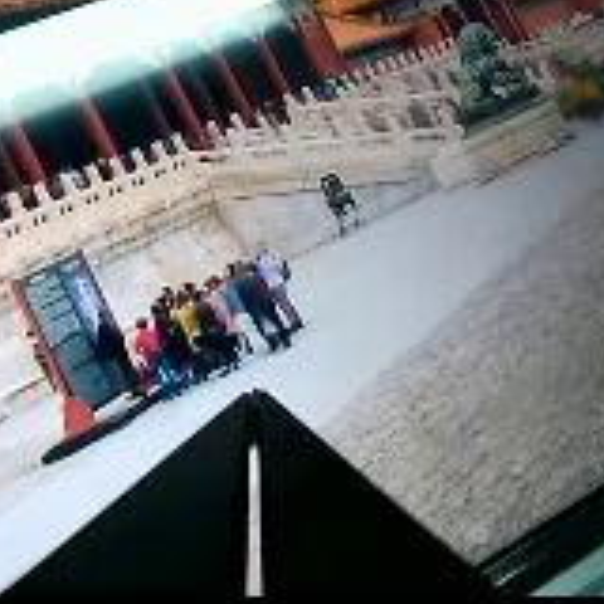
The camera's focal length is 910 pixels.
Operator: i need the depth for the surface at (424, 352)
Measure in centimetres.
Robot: 47.4 centimetres
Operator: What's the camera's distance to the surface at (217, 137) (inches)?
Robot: 18.2 inches
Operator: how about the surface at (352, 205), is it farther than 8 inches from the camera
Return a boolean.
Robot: true
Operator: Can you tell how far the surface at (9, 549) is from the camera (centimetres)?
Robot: 40.4 centimetres
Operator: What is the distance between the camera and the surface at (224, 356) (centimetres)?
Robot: 44.9 centimetres
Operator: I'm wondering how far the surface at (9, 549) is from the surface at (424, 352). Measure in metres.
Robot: 0.225 metres
